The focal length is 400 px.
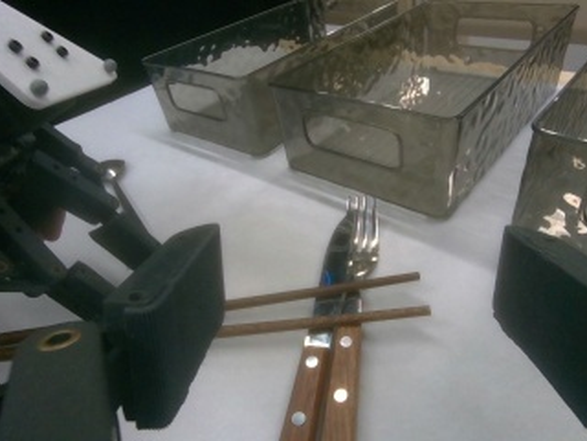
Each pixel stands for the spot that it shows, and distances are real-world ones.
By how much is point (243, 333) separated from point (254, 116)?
0.20 m

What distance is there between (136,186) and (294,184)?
0.489ft

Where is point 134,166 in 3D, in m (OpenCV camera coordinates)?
(-0.155, -0.053, 0.403)

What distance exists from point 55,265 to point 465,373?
0.20 metres

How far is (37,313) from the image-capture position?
26.9 cm

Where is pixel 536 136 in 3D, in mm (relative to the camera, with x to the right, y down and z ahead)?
(121, -41, 189)

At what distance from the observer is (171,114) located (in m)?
0.44

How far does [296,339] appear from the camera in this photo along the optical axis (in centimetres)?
21.7

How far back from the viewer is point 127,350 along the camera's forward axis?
2.62 inches

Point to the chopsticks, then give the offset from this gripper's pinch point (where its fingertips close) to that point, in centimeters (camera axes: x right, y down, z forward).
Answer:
[321,324], offset (-0.2, 4.5, 9.5)

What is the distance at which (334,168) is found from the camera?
307mm

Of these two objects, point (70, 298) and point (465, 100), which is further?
point (465, 100)

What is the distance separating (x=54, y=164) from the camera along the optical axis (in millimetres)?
219

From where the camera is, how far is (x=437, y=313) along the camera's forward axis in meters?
0.21

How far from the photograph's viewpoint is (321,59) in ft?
1.14

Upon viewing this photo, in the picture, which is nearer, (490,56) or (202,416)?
(202,416)

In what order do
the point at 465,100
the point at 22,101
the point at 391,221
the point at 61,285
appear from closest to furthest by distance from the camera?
1. the point at 22,101
2. the point at 61,285
3. the point at 391,221
4. the point at 465,100

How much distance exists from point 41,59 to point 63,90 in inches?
0.54
